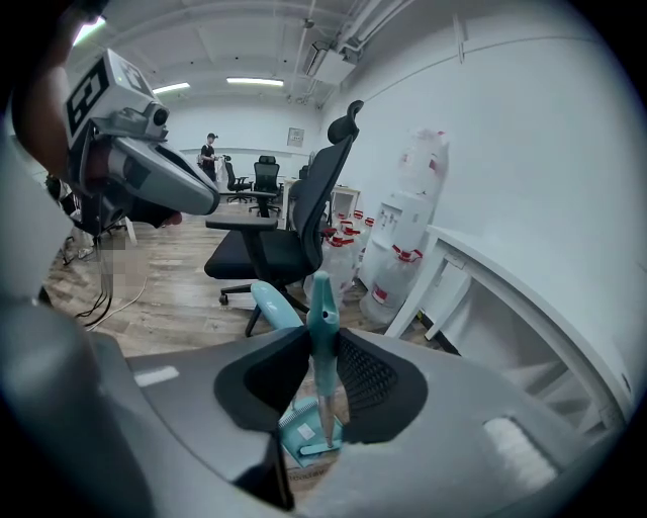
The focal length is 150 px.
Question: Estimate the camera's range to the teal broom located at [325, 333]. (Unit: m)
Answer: roughly 0.102 m

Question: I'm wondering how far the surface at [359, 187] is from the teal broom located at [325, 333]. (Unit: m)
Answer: roughly 2.192 m

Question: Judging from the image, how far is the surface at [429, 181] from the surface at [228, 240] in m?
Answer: roughly 1.335 m

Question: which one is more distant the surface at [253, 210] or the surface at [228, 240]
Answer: the surface at [253, 210]

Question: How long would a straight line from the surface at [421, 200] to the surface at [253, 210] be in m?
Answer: roughly 3.125 m

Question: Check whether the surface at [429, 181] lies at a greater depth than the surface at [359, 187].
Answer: no

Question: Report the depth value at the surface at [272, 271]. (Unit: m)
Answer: roughly 0.646 m

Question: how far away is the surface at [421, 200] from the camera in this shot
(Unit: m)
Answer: roughly 0.895 m

